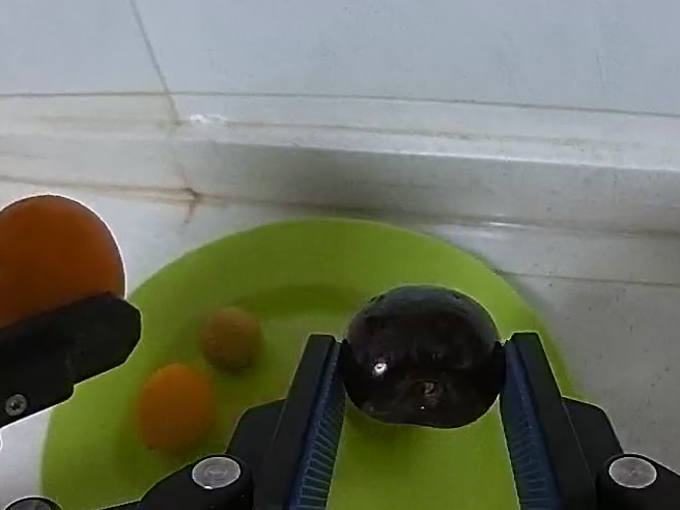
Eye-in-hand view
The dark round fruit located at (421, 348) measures 3 centimeters across.
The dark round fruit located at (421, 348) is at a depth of 11 centimeters.
